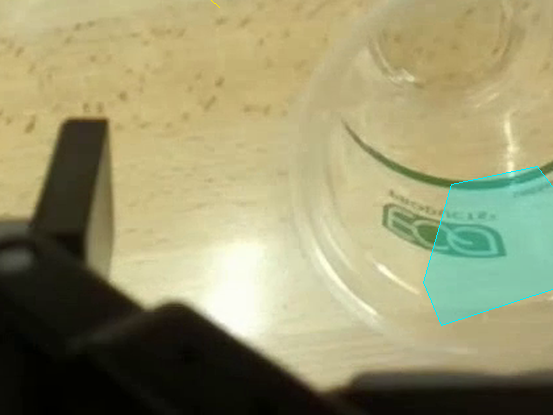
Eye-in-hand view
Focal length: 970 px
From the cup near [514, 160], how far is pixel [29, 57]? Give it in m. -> About 0.162 meters
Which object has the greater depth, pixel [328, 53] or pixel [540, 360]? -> Pixel [540, 360]
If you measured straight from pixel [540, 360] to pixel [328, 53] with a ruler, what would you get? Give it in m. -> About 0.139 meters
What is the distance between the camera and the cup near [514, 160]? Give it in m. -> About 0.321 meters
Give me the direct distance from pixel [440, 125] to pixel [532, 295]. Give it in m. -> About 0.073 meters
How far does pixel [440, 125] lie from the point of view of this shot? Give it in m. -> About 0.316 meters
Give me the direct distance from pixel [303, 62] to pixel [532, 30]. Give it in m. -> About 0.071 meters
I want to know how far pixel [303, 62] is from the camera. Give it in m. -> About 0.308 meters
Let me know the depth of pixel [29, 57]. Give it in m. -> About 0.311 meters
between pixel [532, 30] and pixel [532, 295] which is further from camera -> Pixel [532, 295]
